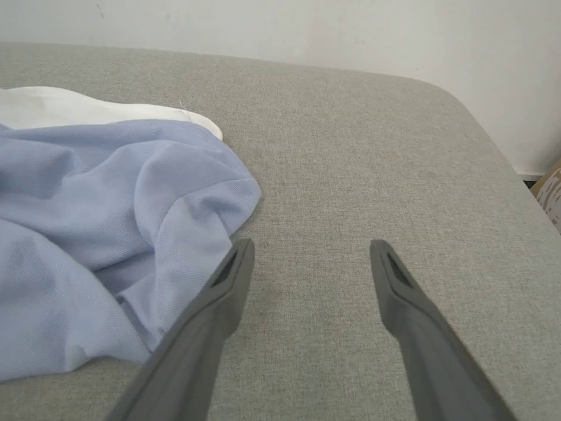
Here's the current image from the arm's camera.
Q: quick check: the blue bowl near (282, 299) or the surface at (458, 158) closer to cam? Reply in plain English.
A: I can't answer that: there isn't a blue bowl in the photo.
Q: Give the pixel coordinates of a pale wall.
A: (291, 27)
